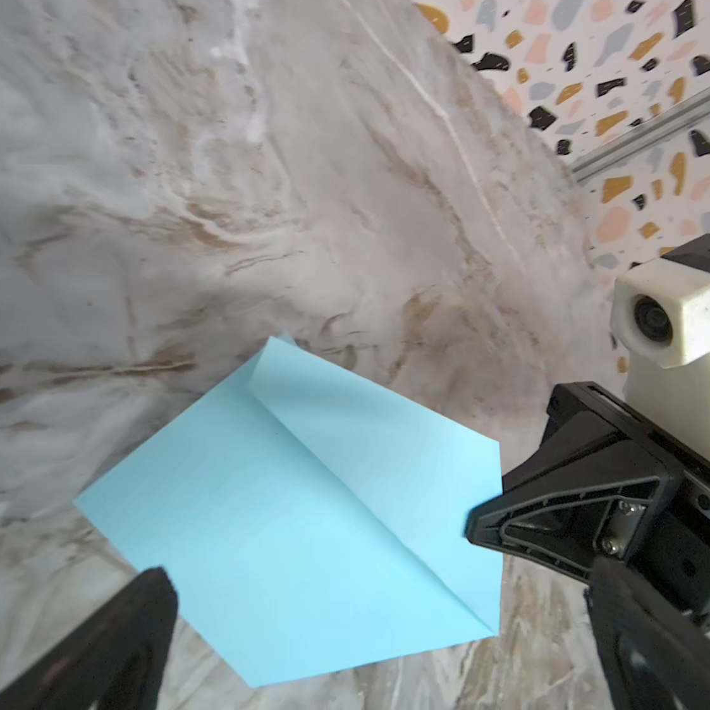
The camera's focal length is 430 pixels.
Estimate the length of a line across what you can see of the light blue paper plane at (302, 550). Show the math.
Actual size ≈ 11.6 cm
Opposite edges: (206, 641), (444, 418)
Size in pixels = √((444 - 206)² + (641 - 418)²) = 326 px
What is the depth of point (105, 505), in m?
0.15
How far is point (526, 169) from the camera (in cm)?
56.7
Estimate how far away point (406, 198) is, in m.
0.34
